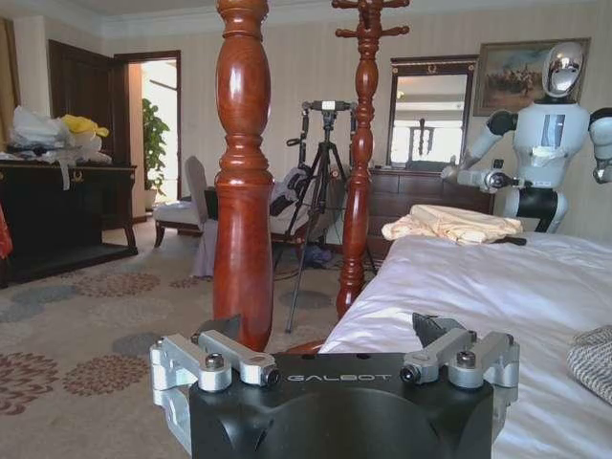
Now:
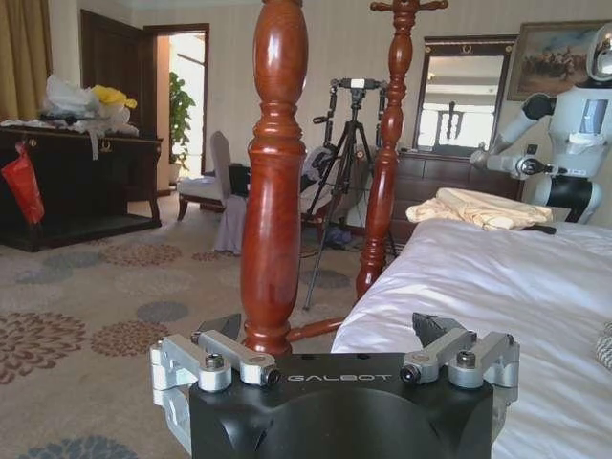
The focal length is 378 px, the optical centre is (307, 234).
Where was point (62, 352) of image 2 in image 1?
[32, 395]
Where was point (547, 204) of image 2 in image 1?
[517, 215]
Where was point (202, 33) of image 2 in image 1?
[173, 60]
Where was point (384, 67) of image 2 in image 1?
[353, 89]
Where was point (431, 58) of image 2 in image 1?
[399, 78]
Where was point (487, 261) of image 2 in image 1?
[460, 278]
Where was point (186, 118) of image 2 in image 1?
[161, 143]
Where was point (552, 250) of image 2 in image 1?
[523, 262]
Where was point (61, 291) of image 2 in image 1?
[32, 328]
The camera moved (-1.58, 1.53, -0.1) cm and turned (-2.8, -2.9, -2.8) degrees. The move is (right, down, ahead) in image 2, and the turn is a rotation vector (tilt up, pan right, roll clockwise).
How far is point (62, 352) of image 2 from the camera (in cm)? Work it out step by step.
Match in image 1: (32, 395)
Lens distortion: small
Without the rotation = (32, 395) rotated by (2.8, 2.9, 2.8) degrees = (58, 356)
Parallax in x = 58 − 62 = -4 px, too small to triangulate
Depth ≈ 140.7 cm
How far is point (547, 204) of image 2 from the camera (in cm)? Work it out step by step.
Match in image 1: (517, 215)
Lens distortion: small
Without the rotation = (517, 215) rotated by (2.8, 2.9, 2.8) degrees = (545, 207)
Parallax in y = 207 − 204 = 3 px, too small to triangulate
Depth ≈ 180.2 cm
